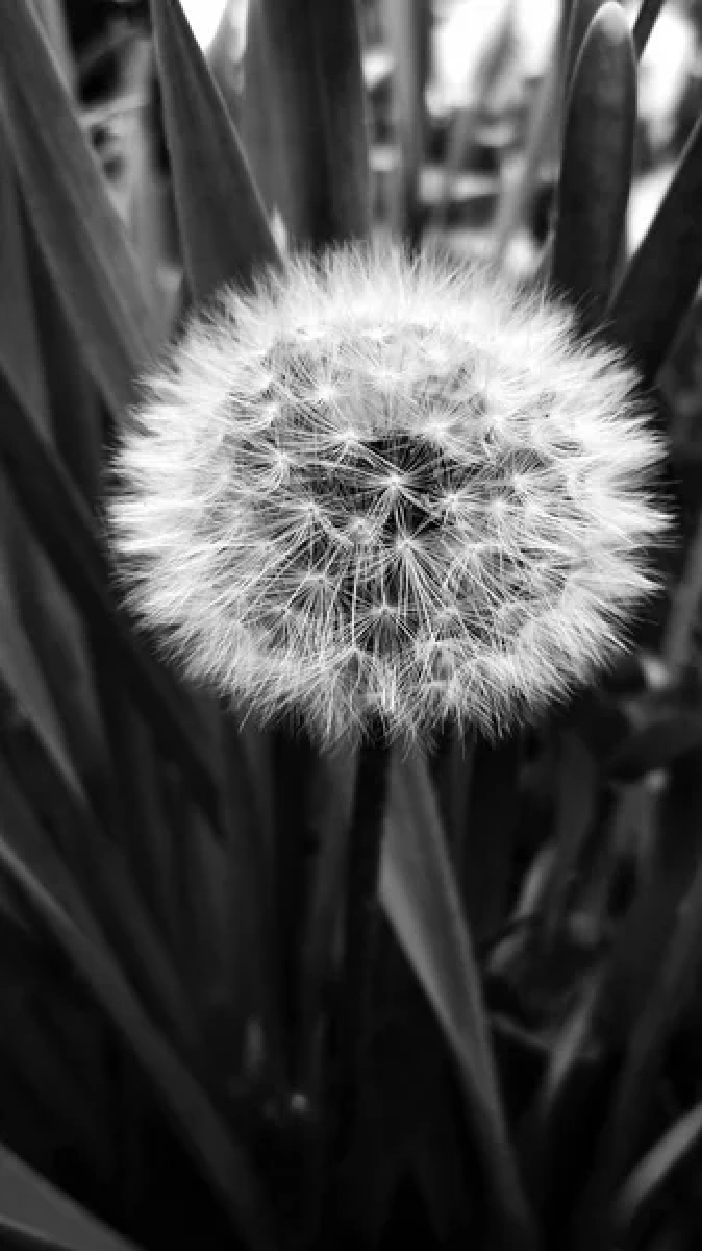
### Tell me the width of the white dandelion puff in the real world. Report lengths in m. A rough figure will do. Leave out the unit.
0.05

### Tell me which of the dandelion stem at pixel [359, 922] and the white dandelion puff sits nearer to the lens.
white dandelion puff

